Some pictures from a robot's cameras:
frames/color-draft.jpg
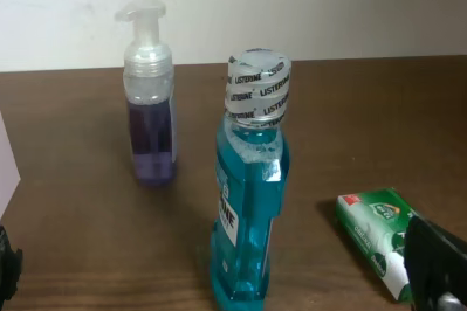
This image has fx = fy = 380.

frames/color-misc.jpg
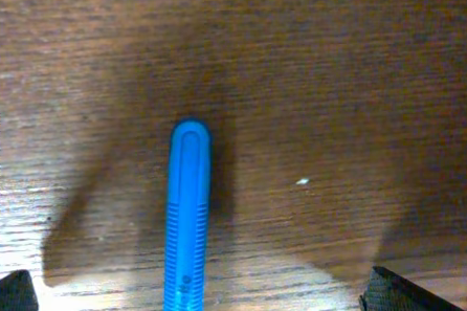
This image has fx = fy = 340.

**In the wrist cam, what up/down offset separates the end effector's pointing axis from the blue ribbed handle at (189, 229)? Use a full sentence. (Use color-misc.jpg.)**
In the wrist camera image, the vertical offset of the blue ribbed handle at (189, 229) from the gripper's pointing line is 2.2 centimeters up.

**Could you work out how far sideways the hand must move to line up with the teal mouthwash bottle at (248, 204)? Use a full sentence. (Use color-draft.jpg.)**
To line the gripper up with the teal mouthwash bottle at (248, 204), it needs to move 2.9 centimeters right.

